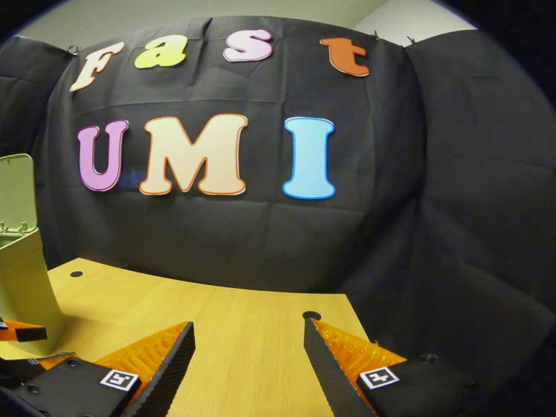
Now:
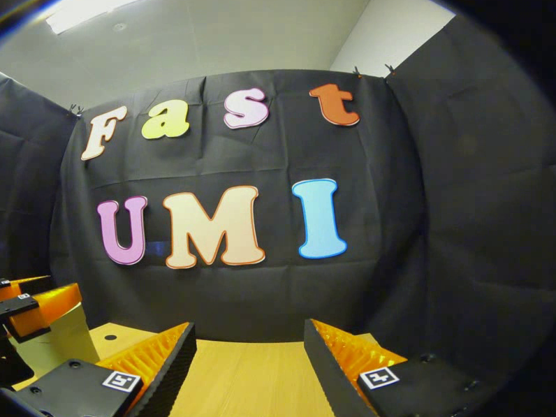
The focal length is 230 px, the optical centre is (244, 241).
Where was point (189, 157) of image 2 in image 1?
[180, 84]
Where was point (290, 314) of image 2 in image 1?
[265, 258]
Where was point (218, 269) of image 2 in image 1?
[193, 198]
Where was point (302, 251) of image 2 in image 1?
[286, 188]
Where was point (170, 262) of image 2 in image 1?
[144, 187]
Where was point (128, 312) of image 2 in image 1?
[97, 244]
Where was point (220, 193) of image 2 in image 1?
[206, 119]
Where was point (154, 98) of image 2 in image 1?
[154, 34]
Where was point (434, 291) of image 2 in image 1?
[419, 260]
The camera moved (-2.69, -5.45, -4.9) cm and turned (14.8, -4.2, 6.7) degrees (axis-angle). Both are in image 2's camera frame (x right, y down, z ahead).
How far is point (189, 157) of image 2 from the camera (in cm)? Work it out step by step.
In image 1: (180, 84)
Lens distortion: too large to triangulate
Estimated depth ≈ 83.2 cm
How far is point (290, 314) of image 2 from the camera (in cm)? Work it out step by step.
In image 1: (265, 258)
Lens distortion: too large to triangulate
Estimated depth ≈ 73.7 cm
